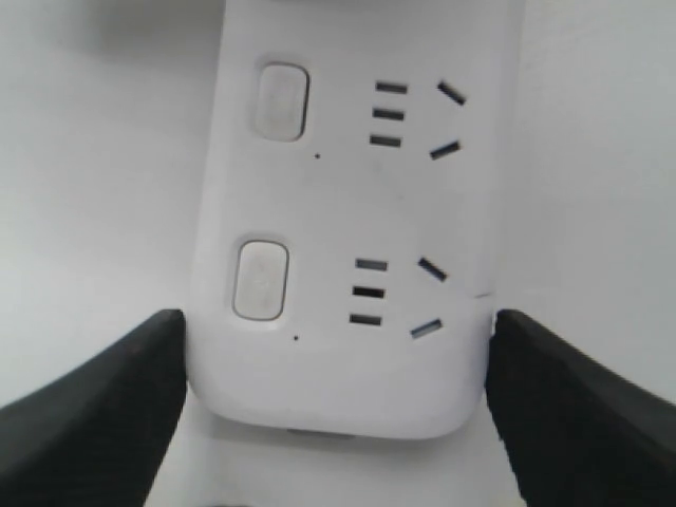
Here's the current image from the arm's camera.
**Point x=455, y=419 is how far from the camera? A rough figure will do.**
Around 115 mm.

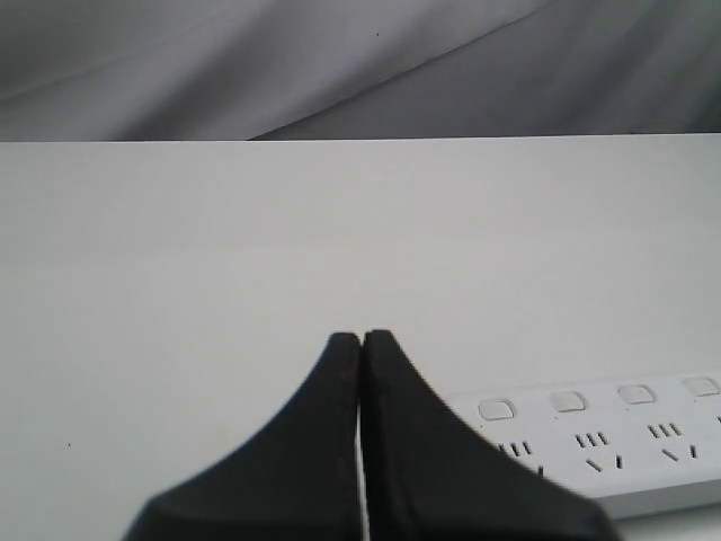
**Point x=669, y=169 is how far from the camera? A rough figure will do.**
Around 640 mm.

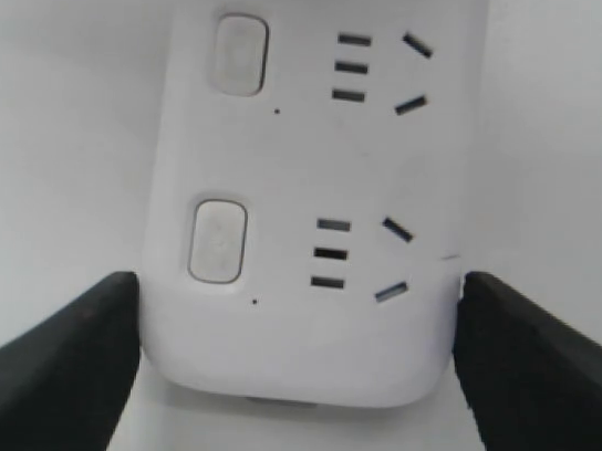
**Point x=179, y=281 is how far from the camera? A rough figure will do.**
Around 113 mm.

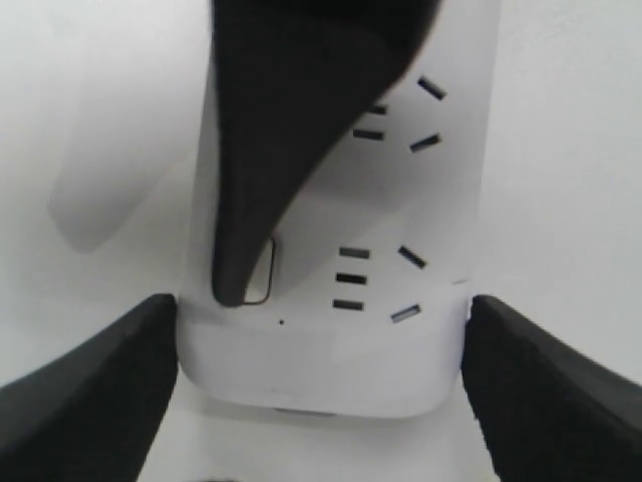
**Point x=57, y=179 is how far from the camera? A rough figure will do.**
Around 140 mm.

